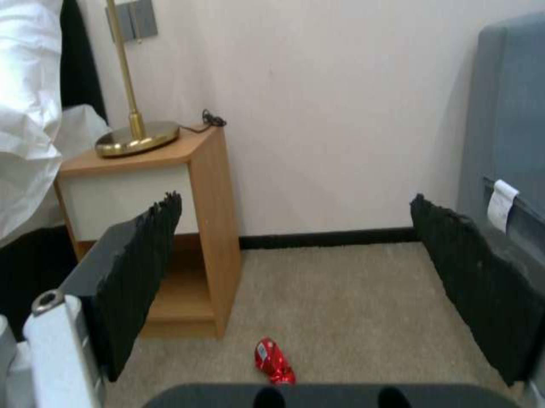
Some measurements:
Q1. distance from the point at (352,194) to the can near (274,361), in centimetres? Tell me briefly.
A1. The straight-line distance between the point at (352,194) and the can near (274,361) is 56.9 cm.

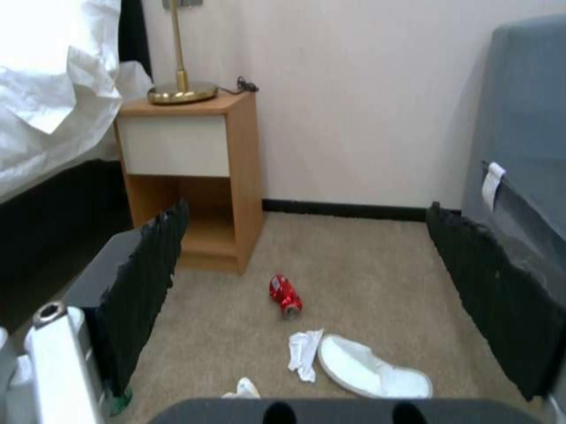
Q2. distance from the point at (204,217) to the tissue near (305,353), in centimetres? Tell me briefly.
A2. The straight-line distance between the point at (204,217) and the tissue near (305,353) is 62.8 cm.

